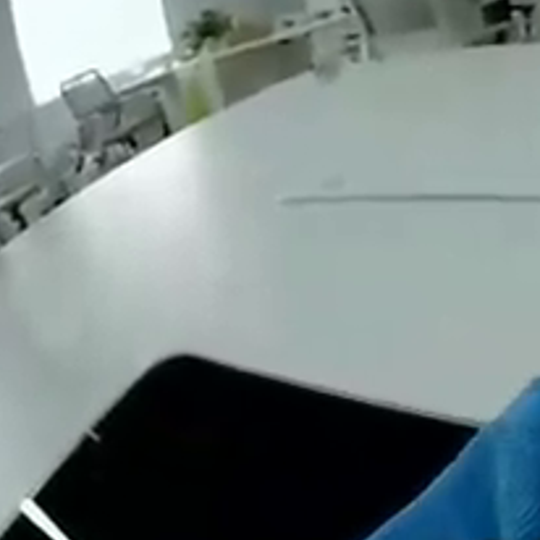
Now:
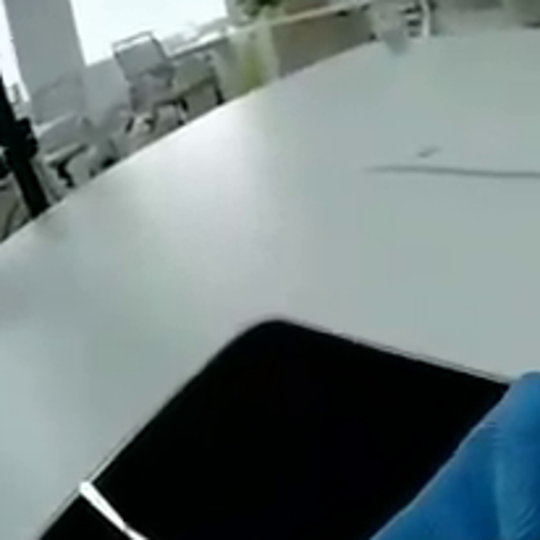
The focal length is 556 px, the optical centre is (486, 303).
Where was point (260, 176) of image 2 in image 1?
[190, 214]
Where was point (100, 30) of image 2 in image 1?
[48, 69]
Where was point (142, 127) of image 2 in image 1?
[92, 165]
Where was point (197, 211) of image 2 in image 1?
[131, 252]
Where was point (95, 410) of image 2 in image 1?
[35, 451]
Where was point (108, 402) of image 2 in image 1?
[46, 443]
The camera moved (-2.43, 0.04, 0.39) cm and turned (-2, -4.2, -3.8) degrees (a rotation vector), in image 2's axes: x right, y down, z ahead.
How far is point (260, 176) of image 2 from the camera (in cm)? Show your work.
In image 1: (190, 214)
Lens distortion: too large to triangulate
Depth by eye ≈ 41.2 cm
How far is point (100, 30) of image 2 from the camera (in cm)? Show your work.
In image 1: (48, 69)
Lens distortion: too large to triangulate
Depth by eye ≈ 339.4 cm
